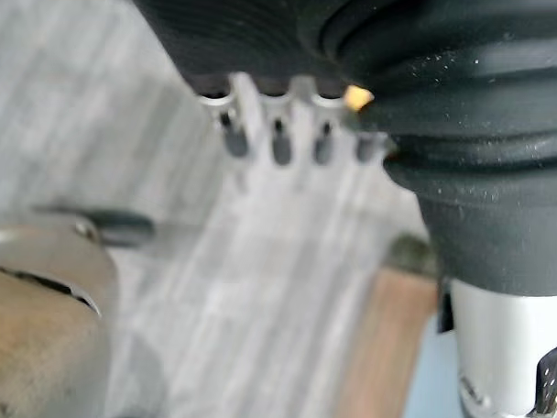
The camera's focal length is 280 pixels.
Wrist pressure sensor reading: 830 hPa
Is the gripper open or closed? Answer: It cannot be determined clearly.
Is the grey plank floor seen at (262,291) at a shallower depth than the spot at (375,90)? Answer: no
Checking: how far is the spot at (86,116) from the spot at (218,406) (cm)? Answer: around 59.0 centimetres
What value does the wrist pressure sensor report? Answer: 830 hPa
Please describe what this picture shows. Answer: The picture shows a blurry, close view of black ribbed and silver equipment above a grey, streaked, wood-look surface, with a worn tan and metallic object at the lower left and a brown object towards the lower right.
